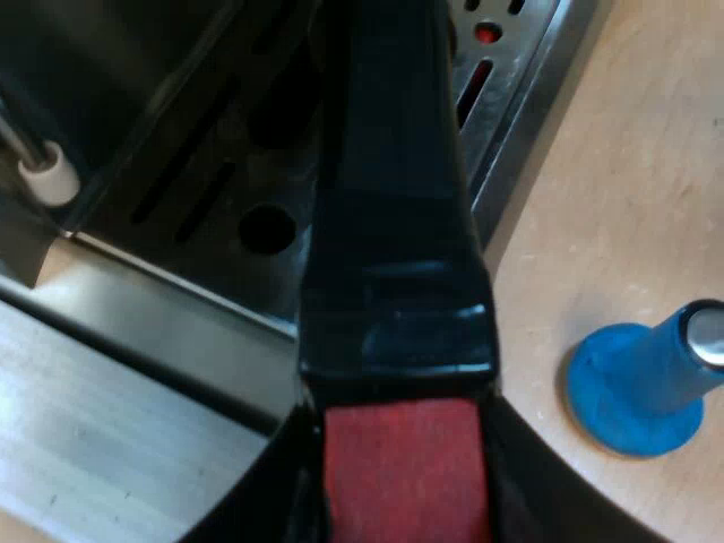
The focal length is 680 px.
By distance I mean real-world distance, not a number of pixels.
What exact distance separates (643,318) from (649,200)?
0.06m

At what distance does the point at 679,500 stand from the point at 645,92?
7.38 inches

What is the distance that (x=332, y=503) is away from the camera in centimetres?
8.3

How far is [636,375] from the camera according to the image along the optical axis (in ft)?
0.77

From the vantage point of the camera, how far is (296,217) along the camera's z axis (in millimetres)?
229

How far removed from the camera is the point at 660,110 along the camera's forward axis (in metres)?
0.33

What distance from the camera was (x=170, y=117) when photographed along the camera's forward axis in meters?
0.24

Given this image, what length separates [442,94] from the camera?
10.9 cm

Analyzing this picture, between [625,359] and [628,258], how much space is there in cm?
6.4

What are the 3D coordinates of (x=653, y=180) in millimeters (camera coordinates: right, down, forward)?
(126, -48, 309)

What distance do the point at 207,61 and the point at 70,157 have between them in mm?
67

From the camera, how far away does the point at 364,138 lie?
104mm

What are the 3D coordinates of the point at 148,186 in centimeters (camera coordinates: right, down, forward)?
(-7.4, -3.4, 23.0)

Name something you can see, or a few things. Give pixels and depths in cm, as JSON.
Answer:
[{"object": "drip tray", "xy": [515, 68], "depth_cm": 25.8}, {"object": "blue tamper", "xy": [645, 379], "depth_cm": 22.9}]

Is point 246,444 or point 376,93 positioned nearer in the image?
point 376,93

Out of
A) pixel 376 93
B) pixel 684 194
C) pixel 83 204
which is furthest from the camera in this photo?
pixel 684 194

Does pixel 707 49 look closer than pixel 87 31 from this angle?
No

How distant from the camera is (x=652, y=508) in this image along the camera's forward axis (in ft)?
0.83
